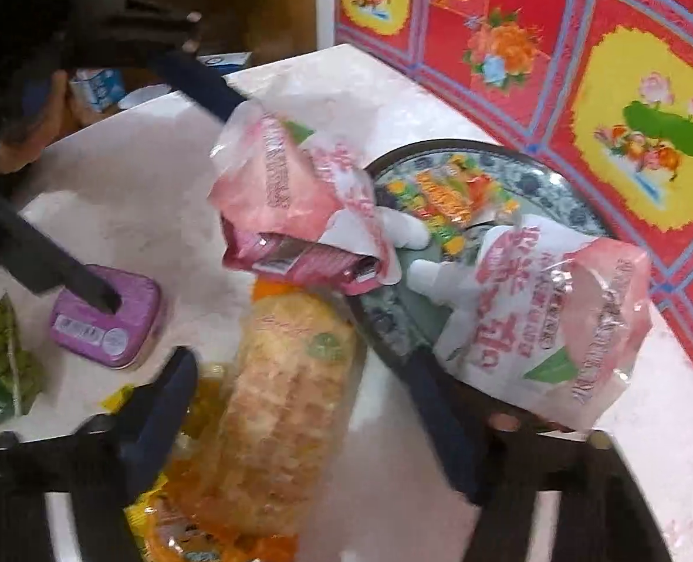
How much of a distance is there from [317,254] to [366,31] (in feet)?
1.13

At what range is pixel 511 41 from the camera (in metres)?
0.20

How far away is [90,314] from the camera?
0.14 meters

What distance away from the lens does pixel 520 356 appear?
0.12m

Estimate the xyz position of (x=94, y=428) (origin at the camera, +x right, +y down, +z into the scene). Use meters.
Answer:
(-0.055, 0.035, 0.062)

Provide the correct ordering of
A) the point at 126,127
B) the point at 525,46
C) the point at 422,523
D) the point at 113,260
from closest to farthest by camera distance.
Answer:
the point at 422,523, the point at 113,260, the point at 525,46, the point at 126,127

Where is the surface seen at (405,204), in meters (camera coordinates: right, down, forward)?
(0.031, -0.039, 0.183)

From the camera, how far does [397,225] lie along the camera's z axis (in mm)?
164

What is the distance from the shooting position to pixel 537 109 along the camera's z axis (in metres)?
0.22

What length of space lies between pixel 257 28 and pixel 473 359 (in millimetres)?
584

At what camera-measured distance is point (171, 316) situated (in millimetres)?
158

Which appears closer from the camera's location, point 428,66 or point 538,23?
point 538,23

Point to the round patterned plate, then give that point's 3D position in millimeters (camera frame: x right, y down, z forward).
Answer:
(561, 190), at (146, -56, 204)

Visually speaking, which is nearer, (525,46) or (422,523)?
(422,523)

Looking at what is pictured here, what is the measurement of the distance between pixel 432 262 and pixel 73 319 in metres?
0.17

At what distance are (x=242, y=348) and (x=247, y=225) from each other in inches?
2.00

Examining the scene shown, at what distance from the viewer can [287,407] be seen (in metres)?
0.11

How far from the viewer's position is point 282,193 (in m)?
0.11
